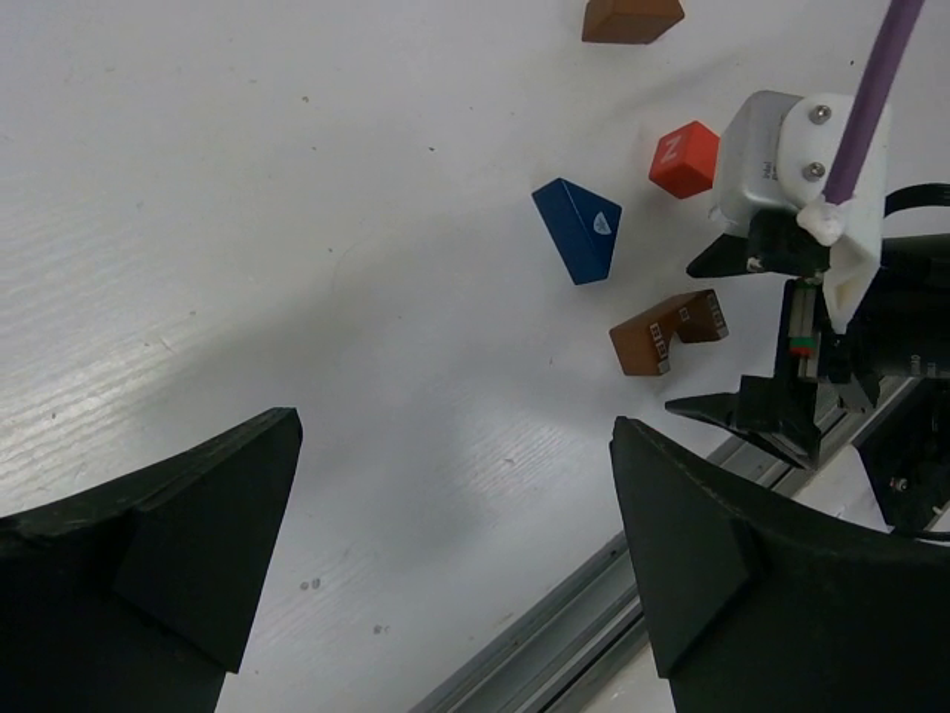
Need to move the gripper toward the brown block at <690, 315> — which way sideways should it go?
Right

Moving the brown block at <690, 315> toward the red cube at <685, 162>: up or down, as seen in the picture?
Up

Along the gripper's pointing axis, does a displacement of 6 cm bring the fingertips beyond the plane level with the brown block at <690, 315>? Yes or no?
No

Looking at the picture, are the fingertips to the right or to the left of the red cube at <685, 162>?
Left

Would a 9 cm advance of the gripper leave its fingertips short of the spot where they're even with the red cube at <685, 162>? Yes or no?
Yes

